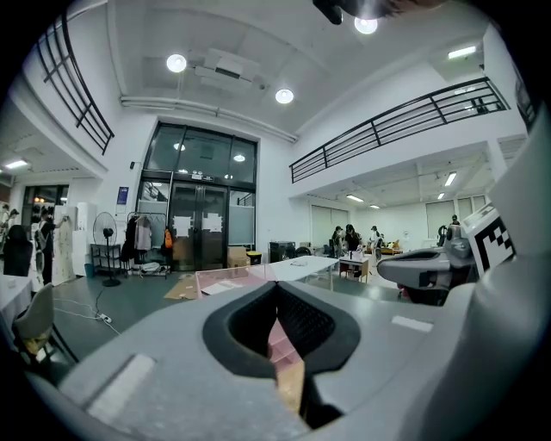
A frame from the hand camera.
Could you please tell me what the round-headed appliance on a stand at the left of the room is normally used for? Blowing air to cool people
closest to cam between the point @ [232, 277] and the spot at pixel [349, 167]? the point @ [232, 277]
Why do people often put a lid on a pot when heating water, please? A lid keeps heat and steam in, so the water heats up faster.
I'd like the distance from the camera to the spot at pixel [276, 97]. around 9.7 ft
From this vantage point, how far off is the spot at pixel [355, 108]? around 8.6 ft
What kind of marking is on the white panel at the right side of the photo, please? A black-and-white blocky square pattern
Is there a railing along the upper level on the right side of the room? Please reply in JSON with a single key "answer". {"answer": "yes"}
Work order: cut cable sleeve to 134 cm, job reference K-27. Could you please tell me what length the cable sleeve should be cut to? The cable sleeve should be cut to 134 cm.
